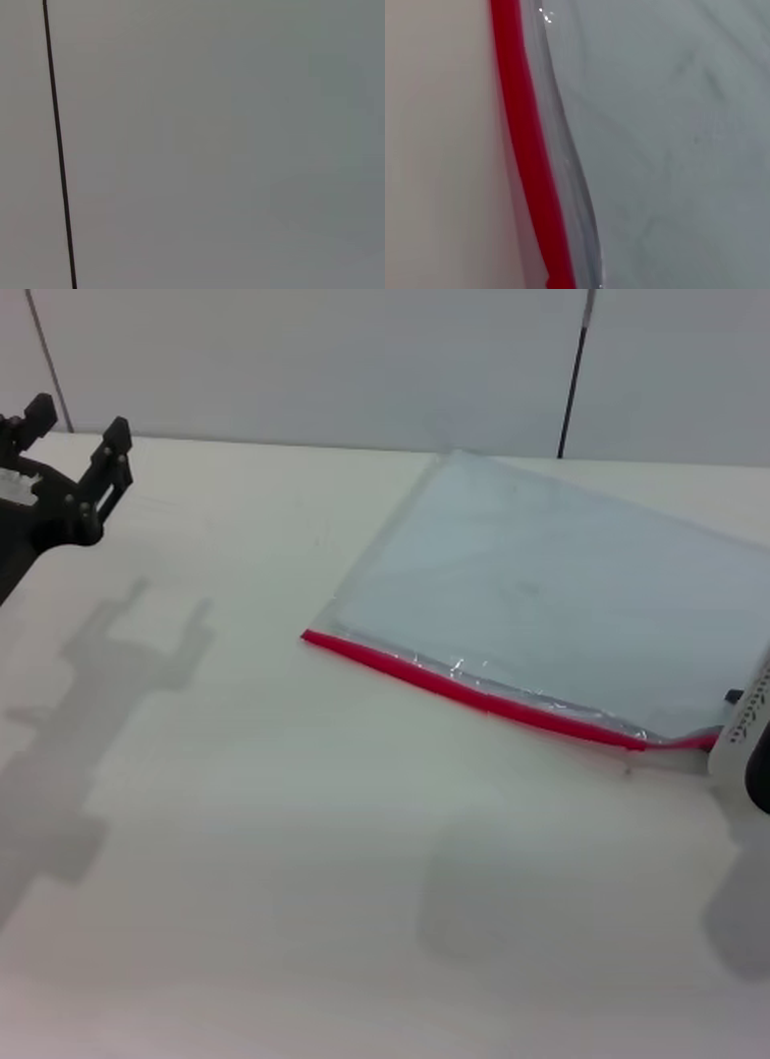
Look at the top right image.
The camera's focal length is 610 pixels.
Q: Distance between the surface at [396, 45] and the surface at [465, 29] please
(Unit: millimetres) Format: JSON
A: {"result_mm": 30}
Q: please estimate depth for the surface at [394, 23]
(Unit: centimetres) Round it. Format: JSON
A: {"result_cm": 21}
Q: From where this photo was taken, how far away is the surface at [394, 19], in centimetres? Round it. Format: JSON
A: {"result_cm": 21}
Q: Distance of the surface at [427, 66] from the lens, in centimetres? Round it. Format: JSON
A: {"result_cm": 21}
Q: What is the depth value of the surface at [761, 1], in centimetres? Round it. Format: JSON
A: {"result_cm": 37}
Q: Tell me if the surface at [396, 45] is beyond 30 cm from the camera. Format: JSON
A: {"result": false}
